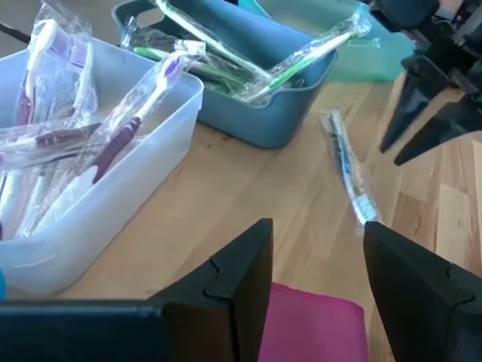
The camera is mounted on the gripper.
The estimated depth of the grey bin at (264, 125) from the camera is 30.5 cm.
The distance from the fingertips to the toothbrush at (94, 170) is 17.1 cm.
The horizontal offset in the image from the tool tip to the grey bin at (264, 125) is 3.5 cm left.
